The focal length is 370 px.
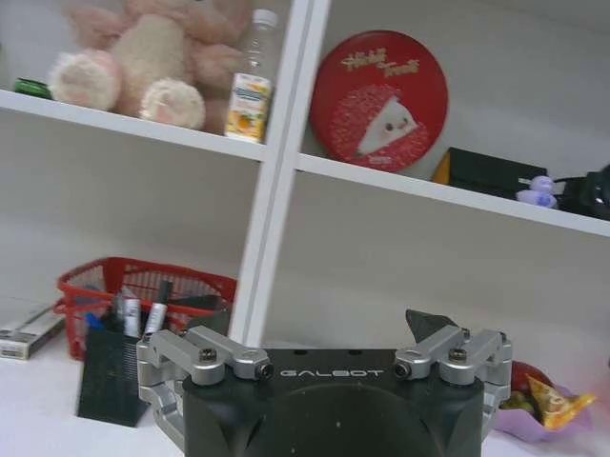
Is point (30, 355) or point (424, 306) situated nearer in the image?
point (30, 355)

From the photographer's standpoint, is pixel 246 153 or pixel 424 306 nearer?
pixel 246 153

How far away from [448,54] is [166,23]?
0.452 m

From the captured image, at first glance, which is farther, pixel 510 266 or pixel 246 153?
pixel 510 266

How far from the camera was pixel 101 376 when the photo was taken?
41.6 centimetres

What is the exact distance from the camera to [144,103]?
1.467 feet

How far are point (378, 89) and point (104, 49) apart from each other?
398 millimetres

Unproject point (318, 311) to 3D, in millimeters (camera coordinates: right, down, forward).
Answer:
(34, 150, 700)

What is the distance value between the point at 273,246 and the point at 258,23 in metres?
0.301

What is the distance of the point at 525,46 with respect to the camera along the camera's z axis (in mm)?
630

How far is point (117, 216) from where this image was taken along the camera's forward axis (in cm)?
65.1

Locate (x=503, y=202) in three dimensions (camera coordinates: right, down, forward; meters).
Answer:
(0.242, -0.035, 0.443)

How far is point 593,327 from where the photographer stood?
73.1 cm

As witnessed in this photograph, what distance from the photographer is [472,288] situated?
0.705m

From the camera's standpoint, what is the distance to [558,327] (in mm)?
727

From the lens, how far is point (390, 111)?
0.571 metres

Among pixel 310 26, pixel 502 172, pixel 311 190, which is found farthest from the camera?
pixel 311 190

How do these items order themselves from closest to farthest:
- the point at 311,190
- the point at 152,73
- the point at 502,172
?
the point at 152,73 < the point at 502,172 < the point at 311,190

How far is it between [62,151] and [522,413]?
82.7 cm

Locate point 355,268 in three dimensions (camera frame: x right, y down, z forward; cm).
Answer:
(10.2, 6.9, 68.9)

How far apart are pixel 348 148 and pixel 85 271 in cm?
44.9

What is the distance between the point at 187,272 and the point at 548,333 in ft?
2.311

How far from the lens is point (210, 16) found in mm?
533
